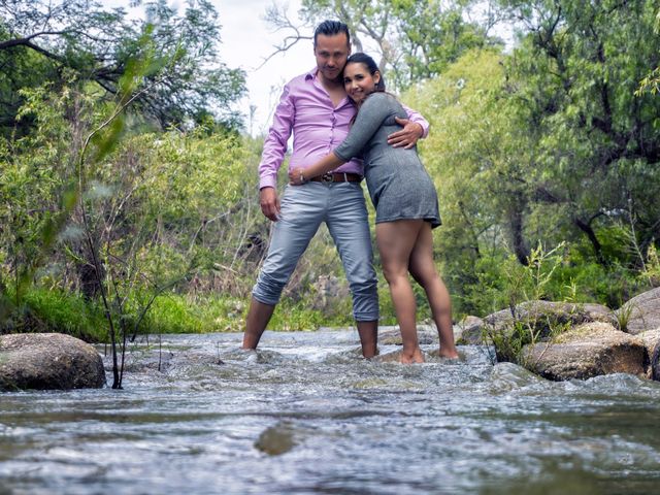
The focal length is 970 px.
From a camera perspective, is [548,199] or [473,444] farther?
[548,199]

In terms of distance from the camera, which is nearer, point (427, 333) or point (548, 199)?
point (427, 333)

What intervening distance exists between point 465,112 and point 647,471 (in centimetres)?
2438

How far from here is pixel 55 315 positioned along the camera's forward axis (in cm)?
879

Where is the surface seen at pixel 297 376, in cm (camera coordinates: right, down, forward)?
(-17, 67, 498)

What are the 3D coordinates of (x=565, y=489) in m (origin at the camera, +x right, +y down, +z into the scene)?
(0.48, 0.49, 1.95)

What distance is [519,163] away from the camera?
2184 cm

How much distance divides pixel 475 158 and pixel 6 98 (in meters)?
11.2

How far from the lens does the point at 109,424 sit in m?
2.87

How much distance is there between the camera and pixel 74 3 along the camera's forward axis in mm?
18828

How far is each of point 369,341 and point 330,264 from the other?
14.2 meters

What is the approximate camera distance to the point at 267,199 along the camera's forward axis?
232 inches

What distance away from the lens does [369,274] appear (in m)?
5.95

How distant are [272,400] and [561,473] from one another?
172 centimetres

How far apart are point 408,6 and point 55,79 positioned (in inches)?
1093

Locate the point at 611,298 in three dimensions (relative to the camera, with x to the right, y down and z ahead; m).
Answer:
(4.81, 0.87, 16.53)

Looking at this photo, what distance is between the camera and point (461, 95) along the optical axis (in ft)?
109

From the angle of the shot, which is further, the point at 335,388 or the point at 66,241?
the point at 66,241

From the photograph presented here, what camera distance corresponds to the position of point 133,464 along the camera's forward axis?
83.5 inches

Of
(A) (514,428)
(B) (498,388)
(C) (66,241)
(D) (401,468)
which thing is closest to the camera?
(D) (401,468)

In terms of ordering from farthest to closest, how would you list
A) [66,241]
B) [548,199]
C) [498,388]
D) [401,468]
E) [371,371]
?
[548,199] > [66,241] > [371,371] > [498,388] > [401,468]

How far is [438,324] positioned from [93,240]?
2149 millimetres

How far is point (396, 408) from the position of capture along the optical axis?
11.0ft
